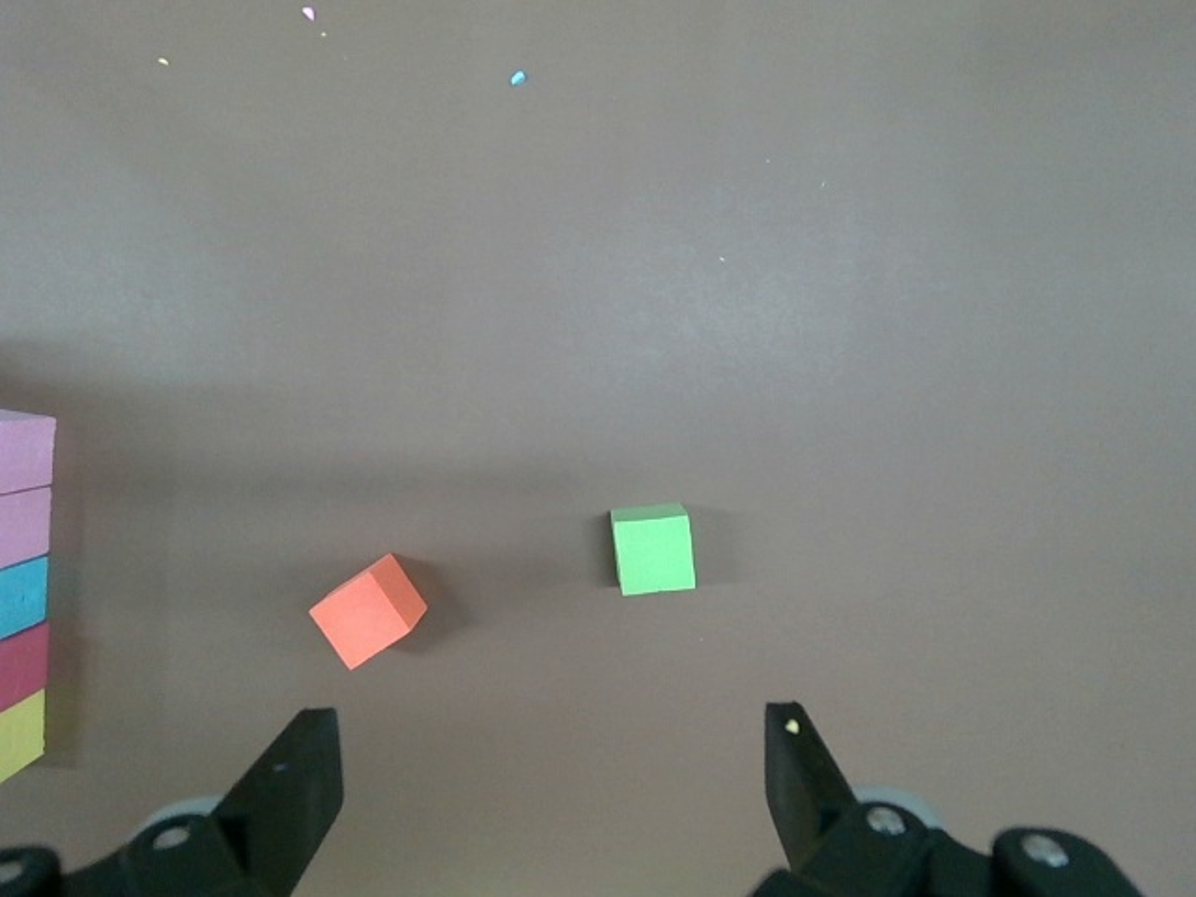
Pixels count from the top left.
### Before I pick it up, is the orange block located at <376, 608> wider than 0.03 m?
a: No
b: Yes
b

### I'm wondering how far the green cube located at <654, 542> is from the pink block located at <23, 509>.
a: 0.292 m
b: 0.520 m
b

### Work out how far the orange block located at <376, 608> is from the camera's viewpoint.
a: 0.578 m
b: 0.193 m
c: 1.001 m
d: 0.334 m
a

